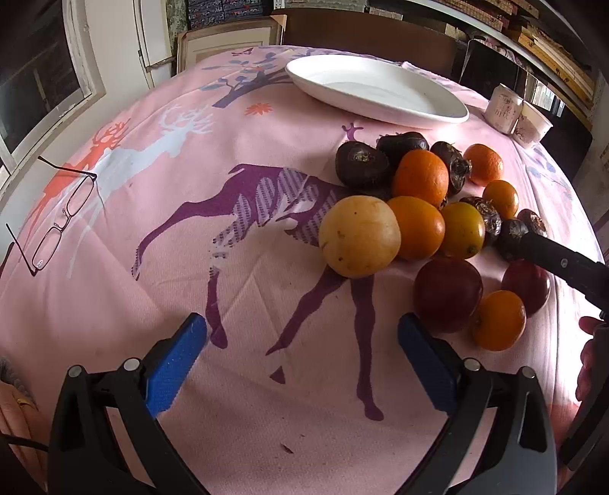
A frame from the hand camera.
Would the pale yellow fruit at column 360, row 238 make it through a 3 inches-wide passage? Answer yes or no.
yes
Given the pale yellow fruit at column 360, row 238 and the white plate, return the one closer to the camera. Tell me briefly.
Looks like the pale yellow fruit.
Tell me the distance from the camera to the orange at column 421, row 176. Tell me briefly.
About 4.9 inches from the camera.
